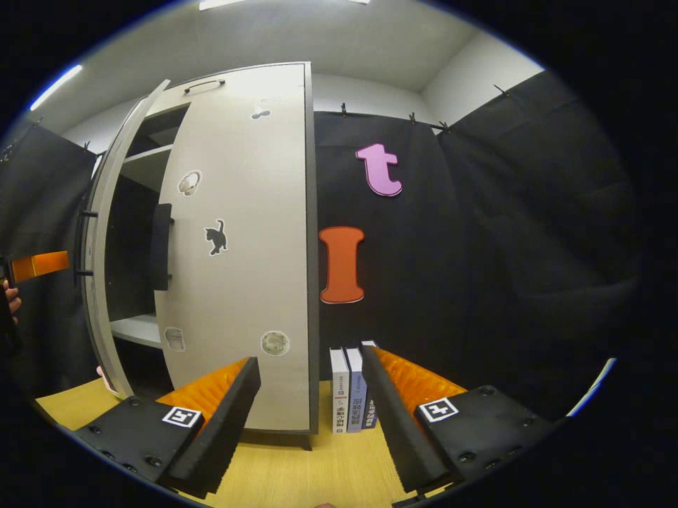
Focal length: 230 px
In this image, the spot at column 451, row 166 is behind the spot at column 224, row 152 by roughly 62.5 cm.
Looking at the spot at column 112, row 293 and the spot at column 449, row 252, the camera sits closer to the spot at column 112, row 293.
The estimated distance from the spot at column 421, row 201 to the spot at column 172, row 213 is 89.6 cm.
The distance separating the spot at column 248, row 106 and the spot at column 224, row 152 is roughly 14.2 cm.
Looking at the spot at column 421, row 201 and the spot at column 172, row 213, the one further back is the spot at column 421, row 201.
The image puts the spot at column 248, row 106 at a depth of 33.3 cm.
